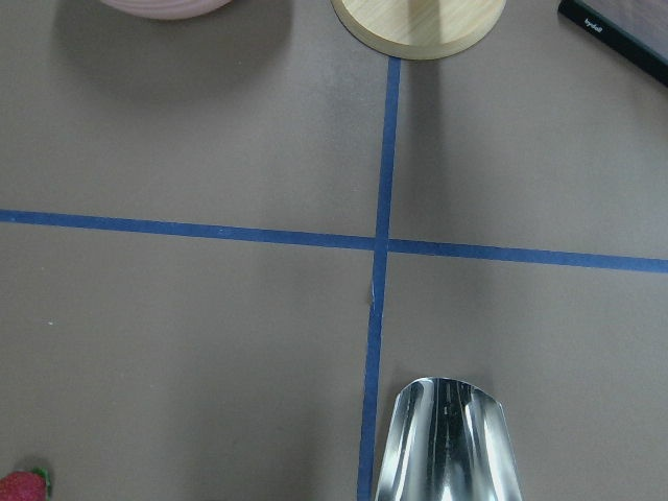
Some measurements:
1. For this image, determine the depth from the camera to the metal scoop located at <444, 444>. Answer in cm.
32.3 cm.
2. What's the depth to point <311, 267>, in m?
0.363 m.
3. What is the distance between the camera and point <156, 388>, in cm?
34.9 cm.
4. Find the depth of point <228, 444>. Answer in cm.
34.1 cm.
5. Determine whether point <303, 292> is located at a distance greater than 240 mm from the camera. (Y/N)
Y.
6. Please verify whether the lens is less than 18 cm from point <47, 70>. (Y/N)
N.
